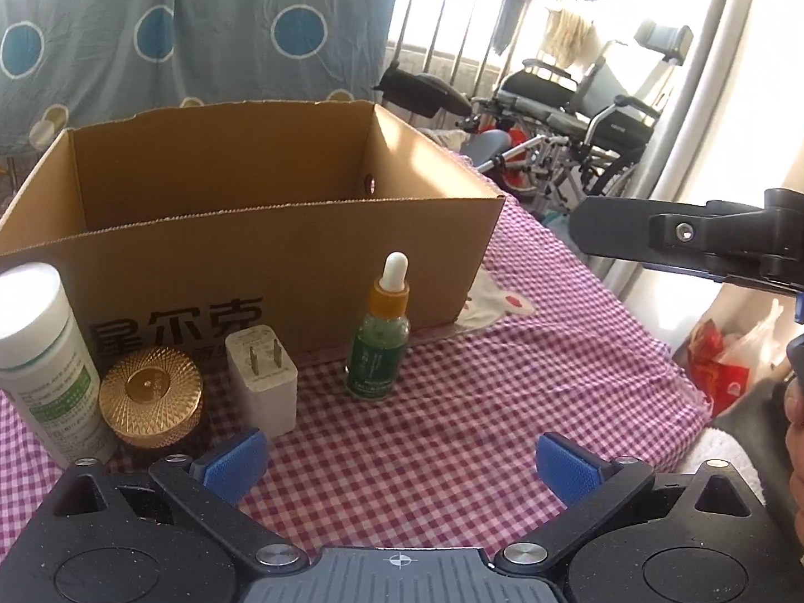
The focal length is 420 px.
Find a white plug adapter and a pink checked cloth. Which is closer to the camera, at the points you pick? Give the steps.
White plug adapter: pixel (263, 381), depth ≈ 19.1 cm
Pink checked cloth: pixel (485, 403), depth ≈ 26.7 cm
Depths: 19.1 < 26.7
Closer to the camera: white plug adapter
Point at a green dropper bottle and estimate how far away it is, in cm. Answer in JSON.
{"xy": [379, 342], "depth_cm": 21.8}
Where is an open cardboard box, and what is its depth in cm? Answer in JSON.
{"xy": [267, 264], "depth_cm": 20.4}
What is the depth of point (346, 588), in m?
0.06
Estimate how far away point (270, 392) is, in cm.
19.2
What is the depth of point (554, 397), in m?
0.29
